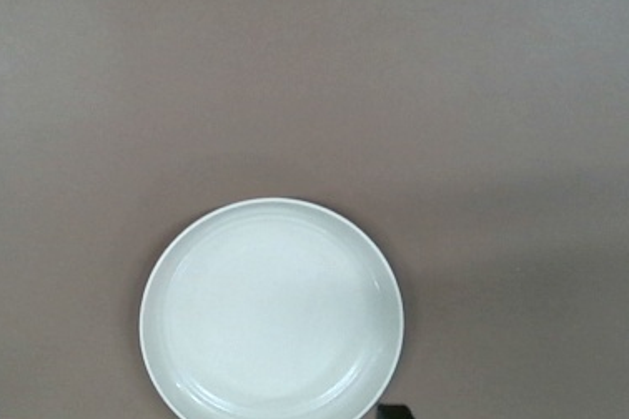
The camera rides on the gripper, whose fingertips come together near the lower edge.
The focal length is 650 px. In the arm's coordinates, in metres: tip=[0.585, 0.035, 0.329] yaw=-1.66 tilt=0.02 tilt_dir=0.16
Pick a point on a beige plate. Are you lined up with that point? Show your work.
Beige plate: at (272, 321)
Going straight down, the gripper lands at: (217, 221)
Gap right in the picture ≈ 0.041 m
Gap up in the picture ≈ -0.082 m
Picture right, in the arm's axes = (cos(yaw), sin(yaw)) = (cos(-1.66), sin(-1.66)) = (-0.089, -0.996)
Picture up, in the arm's axes = (-sin(yaw), cos(yaw)) = (0.996, -0.089)
Move = gap right × picture right + gap up × picture up = 0.041 × (-0.089, -0.996) + (-0.082) × (0.996, -0.089) = (-0.085, -0.034) m
New position = tip + move = (0.585, 0.035) + (-0.085, -0.034) = (0.500, 0.001) m
Distance to move = √((-0.085)² + (-0.034)²) = 0.092 m
Lined up (within 0.02 m)? 0.092 ≥ 0.02, so no
